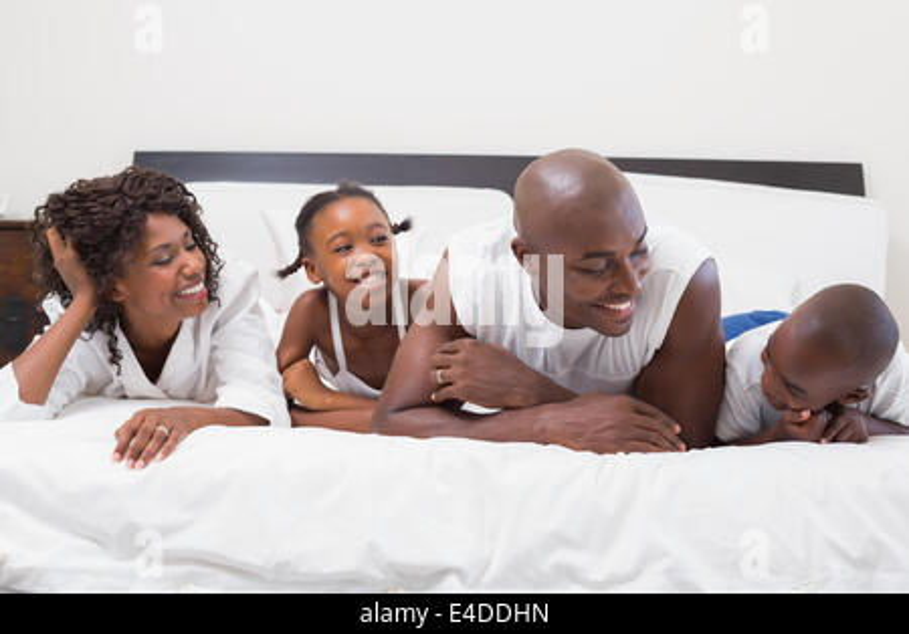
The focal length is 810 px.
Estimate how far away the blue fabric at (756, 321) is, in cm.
167.8
